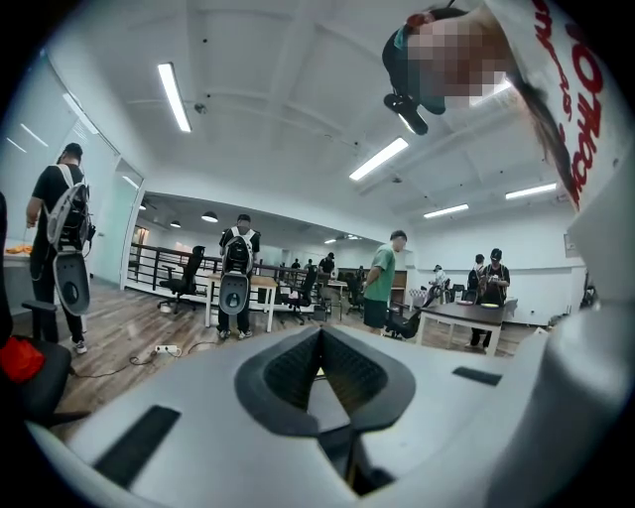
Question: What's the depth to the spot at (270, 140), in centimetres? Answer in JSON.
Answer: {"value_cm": 271.3}

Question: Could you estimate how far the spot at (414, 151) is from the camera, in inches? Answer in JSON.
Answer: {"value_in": 93.5}

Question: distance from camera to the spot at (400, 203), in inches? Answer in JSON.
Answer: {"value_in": 170.3}

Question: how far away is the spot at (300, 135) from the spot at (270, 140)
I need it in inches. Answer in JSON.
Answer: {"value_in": 26.9}

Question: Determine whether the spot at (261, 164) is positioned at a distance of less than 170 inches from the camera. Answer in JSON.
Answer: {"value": true}

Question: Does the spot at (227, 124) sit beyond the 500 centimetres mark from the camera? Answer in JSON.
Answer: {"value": false}

